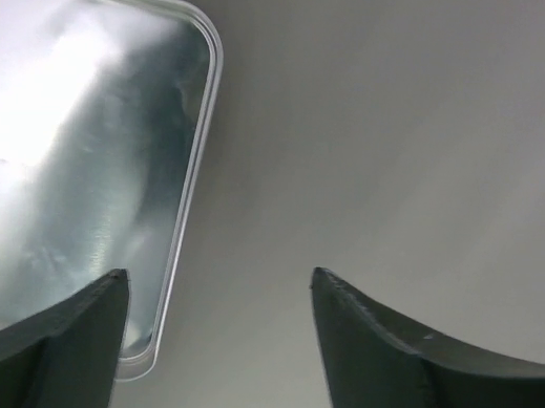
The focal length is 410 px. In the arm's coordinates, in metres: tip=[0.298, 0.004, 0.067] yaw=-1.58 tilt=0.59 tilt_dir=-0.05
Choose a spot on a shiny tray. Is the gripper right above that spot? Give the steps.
Shiny tray: pixel (44, 102)
Spot straight below the gripper: (218, 234)
Gap right in the image: about -0.078 m
Gap up in the image: about 0.064 m
Image right, in the arm's axes = (cos(yaw), sin(yaw)) = (cos(-1.58), sin(-1.58)) = (-0.009, -1.000)
Image up, in the arm's axes = (-sin(yaw), cos(yaw)) = (1.000, -0.009)
Move = gap right * image right + gap up * image up = -0.078 * (-0.009, -1.000) + 0.064 * (1.000, -0.009) = (0.065, 0.077) m
Target = tip + move = (0.298, 0.004) + (0.065, 0.077) = (0.363, 0.081) m
Length of the move = sqrt(0.065^2 + 0.077^2) = 0.101 m
Lined up (within 0.02 m)? 0.101 >= 0.02, so no
